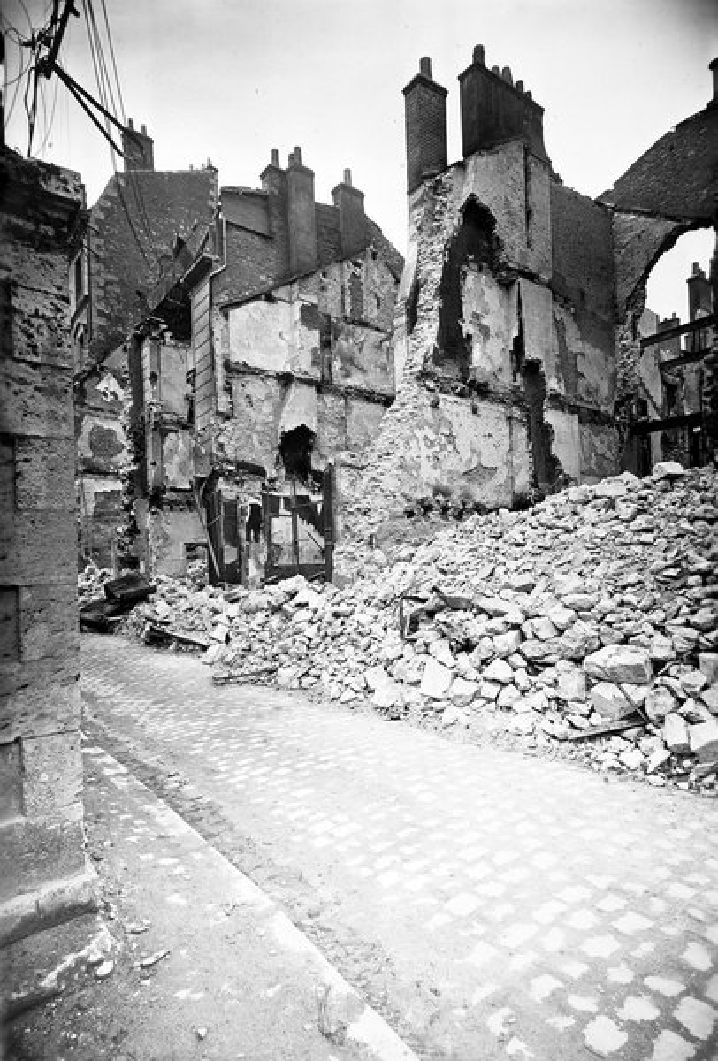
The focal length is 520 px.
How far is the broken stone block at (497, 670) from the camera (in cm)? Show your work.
Edges: (481, 673), (513, 673)
Real size ~ 28.7 cm
Size in pixels = 513 - 481 = 32 px
Distance = focal length * real size / size in pixels = 520 * 28.7 / 32 = 466.4 cm
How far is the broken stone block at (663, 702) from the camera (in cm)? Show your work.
Edges: (646, 715), (674, 696)
Real size ~ 23.6 cm
Size in pixels = sqrt((674 - 646)**2 + (715 - 696)**2) = 34 px
Distance = focal length * real size / size in pixels = 520 * 23.6 / 34 = 360.9 cm
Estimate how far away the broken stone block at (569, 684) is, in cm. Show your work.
Edges: (568, 662), (568, 702)
Real size ~ 33.0 cm
Size in pixels = 702 - 662 = 40 px
Distance = focal length * real size / size in pixels = 520 * 33.0 / 40 = 429.0 cm
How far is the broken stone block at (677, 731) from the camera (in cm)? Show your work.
Edges: (673, 713), (677, 754)
Real size ~ 27.6 cm
Size in pixels = sqrt((677 - 673)**2 + (754 - 713)**2) = 41 px
Distance = focal length * real size / size in pixels = 520 * 27.6 / 41 = 350.0 cm
